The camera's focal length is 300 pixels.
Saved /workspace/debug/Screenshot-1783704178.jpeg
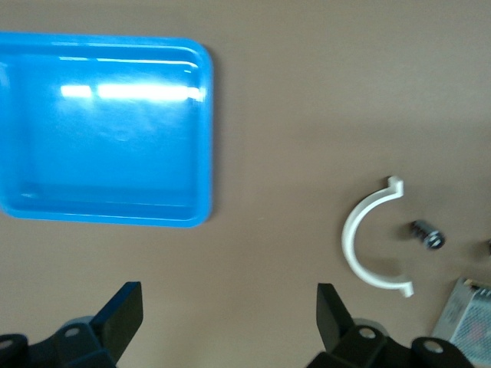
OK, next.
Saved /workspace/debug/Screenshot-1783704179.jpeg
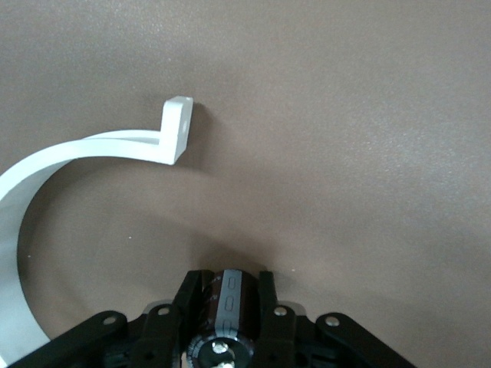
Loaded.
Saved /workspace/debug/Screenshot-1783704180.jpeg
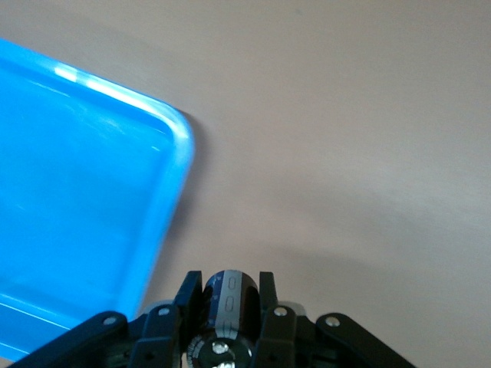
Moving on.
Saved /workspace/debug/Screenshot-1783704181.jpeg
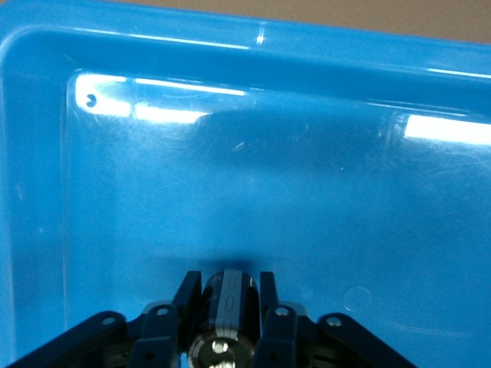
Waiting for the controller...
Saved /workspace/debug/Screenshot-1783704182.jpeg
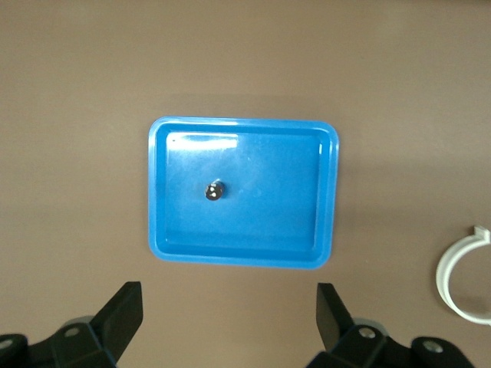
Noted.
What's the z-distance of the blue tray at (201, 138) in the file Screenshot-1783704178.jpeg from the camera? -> Roughly 16.5 inches.
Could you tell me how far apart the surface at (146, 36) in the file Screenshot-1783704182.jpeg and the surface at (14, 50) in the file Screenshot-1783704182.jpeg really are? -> About 9.8 inches apart.
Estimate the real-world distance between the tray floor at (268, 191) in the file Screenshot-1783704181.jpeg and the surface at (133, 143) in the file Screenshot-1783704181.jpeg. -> 3.0 inches
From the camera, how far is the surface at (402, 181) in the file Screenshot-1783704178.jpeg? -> Roughly 17.8 inches from the viewpoint.
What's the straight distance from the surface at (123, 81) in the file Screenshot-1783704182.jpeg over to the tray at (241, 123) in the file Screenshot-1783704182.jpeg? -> Straight line: 9.3 inches.
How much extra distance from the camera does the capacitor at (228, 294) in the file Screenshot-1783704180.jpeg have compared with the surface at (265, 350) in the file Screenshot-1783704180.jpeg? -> It's 1.8 inches farther away.
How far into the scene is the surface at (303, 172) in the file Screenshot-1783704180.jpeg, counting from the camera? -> Its depth is about 10.7 inches.
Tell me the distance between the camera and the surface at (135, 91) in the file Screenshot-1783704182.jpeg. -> Estimated at 21.4 inches.
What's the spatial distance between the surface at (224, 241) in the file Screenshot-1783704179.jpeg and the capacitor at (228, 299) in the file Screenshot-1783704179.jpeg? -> 1.1 inches
